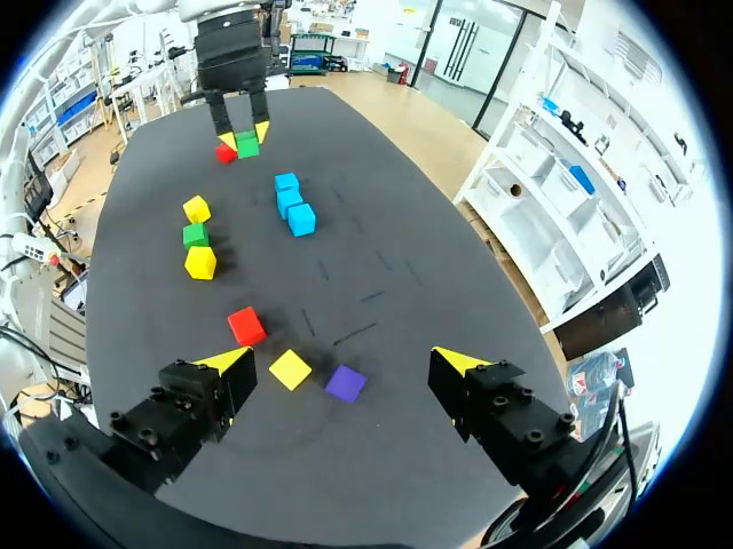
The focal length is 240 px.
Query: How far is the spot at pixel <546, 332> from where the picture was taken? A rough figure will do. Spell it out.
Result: One hundred sixteen centimetres
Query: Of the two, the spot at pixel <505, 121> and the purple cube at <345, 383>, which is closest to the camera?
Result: The purple cube at <345, 383>
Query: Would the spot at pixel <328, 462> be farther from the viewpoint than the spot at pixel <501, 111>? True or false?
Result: False
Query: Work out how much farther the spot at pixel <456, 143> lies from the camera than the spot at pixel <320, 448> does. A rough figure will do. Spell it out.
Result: Two hundred one centimetres
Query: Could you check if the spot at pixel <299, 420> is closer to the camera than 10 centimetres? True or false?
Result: False
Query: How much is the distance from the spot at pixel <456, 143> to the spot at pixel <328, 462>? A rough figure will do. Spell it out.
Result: Two hundred seventy-nine centimetres
